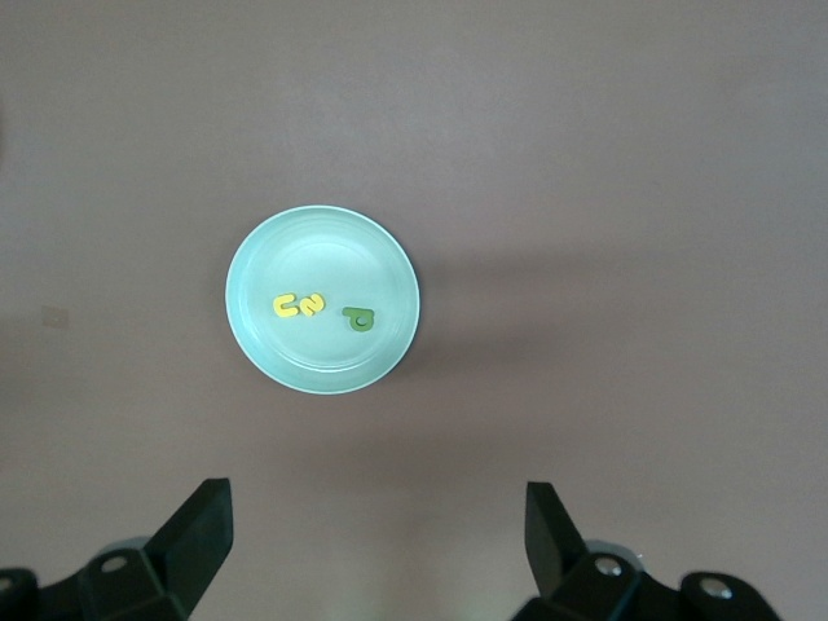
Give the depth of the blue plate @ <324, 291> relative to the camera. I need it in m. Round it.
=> 0.53 m
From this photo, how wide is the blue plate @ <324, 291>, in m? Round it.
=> 0.20 m
